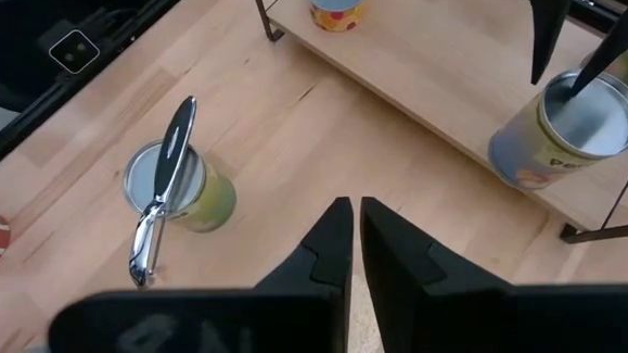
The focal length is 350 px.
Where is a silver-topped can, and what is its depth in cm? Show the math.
Pixel: (566, 131)
Endpoints: (545, 87), (581, 168)
Apparent size = sqrt((581 - 545)**2 + (168 - 87)**2) = 89 px
Real size ~ 6.4 cm
Distance = focal length * real size / apparent size = 350 * 6.4 / 89 = 25.2 cm
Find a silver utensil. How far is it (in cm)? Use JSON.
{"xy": [176, 141], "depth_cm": 28.4}
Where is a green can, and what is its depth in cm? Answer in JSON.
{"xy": [204, 197], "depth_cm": 29.7}
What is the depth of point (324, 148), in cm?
39.2
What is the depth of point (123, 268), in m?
0.36
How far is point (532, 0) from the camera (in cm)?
22.5
